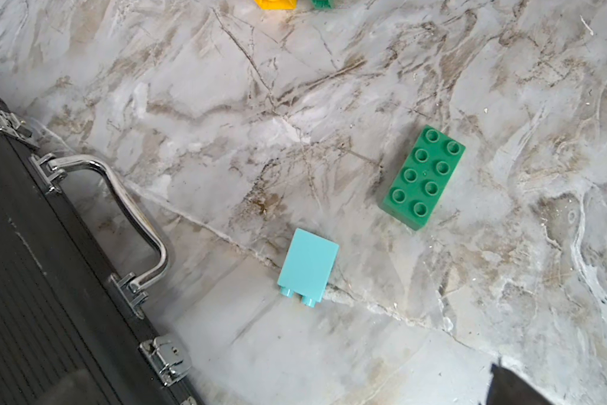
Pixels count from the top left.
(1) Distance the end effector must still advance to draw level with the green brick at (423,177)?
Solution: 18.3 cm
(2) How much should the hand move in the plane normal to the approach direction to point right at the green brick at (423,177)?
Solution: Right: 9.4 cm, down: 4.5 cm
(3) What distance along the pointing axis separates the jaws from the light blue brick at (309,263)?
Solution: 15.1 cm
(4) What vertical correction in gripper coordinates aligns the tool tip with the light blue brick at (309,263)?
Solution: Down: 8.9 cm
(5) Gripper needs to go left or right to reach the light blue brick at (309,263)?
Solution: Right
